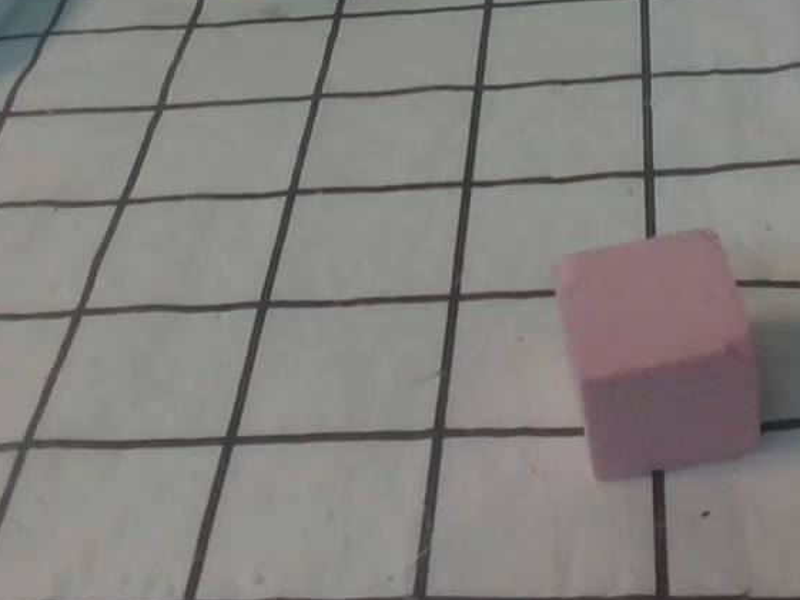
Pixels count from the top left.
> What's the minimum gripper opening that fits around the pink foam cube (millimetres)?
Around 35 mm across.
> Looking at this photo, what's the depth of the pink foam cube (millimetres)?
The camera is 246 mm from the pink foam cube.
